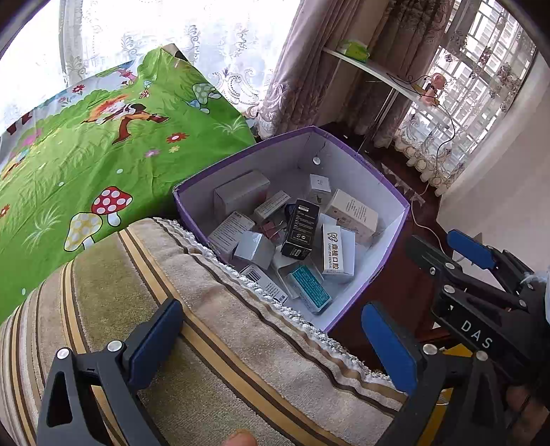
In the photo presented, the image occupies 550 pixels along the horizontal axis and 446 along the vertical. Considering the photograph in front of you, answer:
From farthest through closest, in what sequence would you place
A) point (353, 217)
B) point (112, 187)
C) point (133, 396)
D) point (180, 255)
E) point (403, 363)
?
point (353, 217), point (112, 187), point (180, 255), point (403, 363), point (133, 396)

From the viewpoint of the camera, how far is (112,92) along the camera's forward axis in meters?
0.386

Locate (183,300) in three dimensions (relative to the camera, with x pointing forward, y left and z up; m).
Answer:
(0.106, 0.050, -0.042)

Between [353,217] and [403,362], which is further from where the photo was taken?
[353,217]

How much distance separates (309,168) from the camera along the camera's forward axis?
46.4cm

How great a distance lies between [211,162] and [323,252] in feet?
0.674

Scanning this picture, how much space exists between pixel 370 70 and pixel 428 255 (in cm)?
95.8

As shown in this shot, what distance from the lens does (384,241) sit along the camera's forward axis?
0.334 m

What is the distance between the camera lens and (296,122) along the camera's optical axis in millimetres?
1156

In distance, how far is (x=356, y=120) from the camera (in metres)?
1.500

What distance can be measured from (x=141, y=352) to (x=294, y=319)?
3.89 inches

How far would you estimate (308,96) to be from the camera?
102.9 cm

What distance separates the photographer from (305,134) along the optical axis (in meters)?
0.393

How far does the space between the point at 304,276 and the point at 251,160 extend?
19.6cm

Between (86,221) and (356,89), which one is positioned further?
(356,89)

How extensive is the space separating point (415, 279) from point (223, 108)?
4.043 ft

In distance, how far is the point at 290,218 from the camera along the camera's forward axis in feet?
1.083

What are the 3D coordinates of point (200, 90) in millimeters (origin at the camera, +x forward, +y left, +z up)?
(352, 143, 262)

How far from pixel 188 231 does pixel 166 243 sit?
7.6cm

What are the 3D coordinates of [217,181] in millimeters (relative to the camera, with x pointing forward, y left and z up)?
(302, 82, 61)

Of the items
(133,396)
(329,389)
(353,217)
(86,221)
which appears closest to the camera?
(133,396)

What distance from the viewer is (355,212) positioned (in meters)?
0.374
